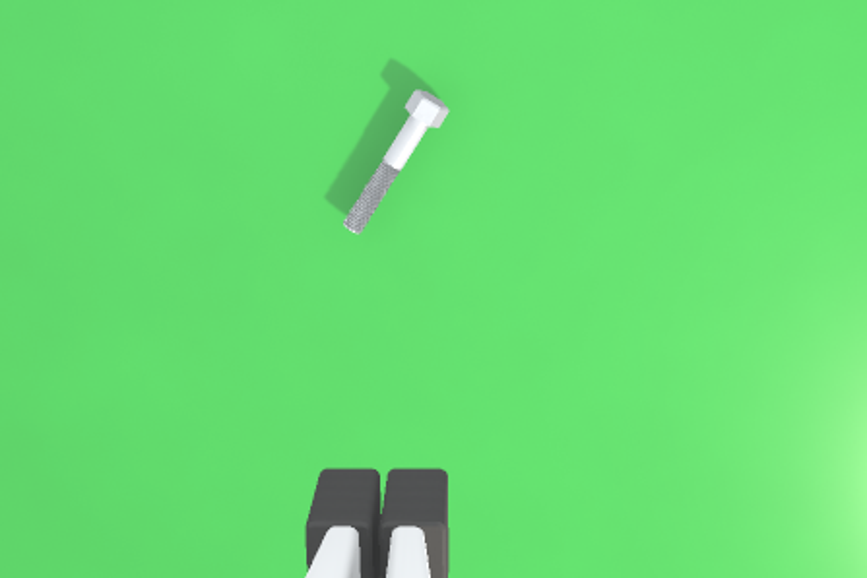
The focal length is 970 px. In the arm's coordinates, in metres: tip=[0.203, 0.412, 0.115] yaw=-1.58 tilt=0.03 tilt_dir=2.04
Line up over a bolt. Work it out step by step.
Bolt: at (396, 156)
Spot straight below the gripper: (432, 245)
Offset right in the image ≈ -0.009 m
Offset up in the image ≈ 0.028 m
Image right, in the arm's axes = (cos(yaw), sin(yaw)) = (cos(-1.58), sin(-1.58)) = (-0.009, -1.000)
Image up, in the arm's axes = (-sin(yaw), cos(yaw)) = (1.000, -0.009)
Move = offset right * image right + offset up * image up = -0.009 * (-0.009, -1.000) + 0.028 * (1.000, -0.009) = (0.028, 0.009) m
Target = tip + move = (0.203, 0.412) + (0.028, 0.009) = (0.231, 0.421) m
Distance to move = sqrt(0.028^2 + 0.009^2) = 0.029 m
Lined up before moving (within 0.02 m)? 0.029 >= 0.02, so no
